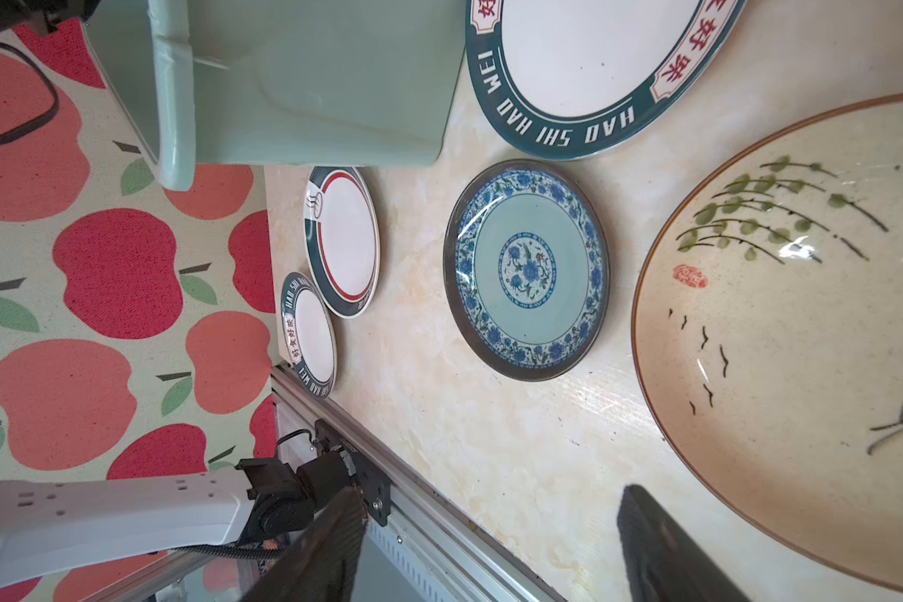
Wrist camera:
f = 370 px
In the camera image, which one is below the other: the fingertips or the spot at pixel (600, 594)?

The spot at pixel (600, 594) appears below the fingertips in the camera image.

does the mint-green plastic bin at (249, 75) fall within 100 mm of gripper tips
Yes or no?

no

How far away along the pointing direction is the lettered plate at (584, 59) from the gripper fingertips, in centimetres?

Still 20.6 cm.

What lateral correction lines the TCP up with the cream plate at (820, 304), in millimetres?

Around 154 mm right.

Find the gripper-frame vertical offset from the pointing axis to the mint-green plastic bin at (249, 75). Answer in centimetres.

The gripper should go 9.9 cm up.

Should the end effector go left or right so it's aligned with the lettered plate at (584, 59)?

Confirmed: right.

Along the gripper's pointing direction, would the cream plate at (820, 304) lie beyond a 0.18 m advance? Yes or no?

no

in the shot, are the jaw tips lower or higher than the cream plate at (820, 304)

In the shot, the jaw tips appear lower than the cream plate at (820, 304).

